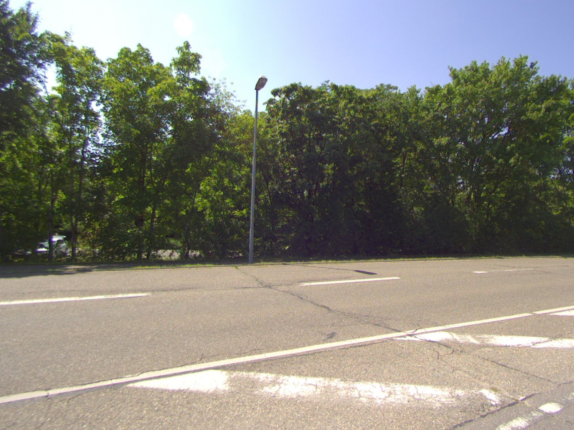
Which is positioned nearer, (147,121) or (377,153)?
(147,121)

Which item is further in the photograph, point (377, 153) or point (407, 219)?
point (407, 219)

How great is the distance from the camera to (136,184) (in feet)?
59.4

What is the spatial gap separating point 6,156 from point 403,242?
21728 mm

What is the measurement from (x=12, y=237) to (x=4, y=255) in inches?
43.0

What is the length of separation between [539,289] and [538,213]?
20.3 meters

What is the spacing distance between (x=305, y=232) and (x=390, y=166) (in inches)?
229

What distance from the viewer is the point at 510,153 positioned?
61.6 feet

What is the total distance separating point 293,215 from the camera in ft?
67.0

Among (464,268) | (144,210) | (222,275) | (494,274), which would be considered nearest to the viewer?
(222,275)

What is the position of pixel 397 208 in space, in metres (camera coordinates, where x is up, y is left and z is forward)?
(0.34, -6.03, 20.67)

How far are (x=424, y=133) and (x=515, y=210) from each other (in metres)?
8.85

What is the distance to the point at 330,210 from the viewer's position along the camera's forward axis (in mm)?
19665

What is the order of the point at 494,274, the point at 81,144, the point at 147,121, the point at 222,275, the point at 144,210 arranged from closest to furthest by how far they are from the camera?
the point at 222,275
the point at 494,274
the point at 147,121
the point at 81,144
the point at 144,210

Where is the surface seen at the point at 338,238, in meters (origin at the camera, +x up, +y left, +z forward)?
(-1.15, -2.67, 19.62)

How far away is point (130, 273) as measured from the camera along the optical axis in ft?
30.1

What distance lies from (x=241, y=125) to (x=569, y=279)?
51.2 ft

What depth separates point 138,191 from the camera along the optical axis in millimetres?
17168

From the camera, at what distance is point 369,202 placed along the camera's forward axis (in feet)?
66.3

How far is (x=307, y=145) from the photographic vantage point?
19111 millimetres

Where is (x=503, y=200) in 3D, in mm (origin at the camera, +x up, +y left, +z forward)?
(872, -13667, 23765)

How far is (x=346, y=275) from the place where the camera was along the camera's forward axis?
29.8ft

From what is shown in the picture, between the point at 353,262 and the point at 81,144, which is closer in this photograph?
the point at 353,262
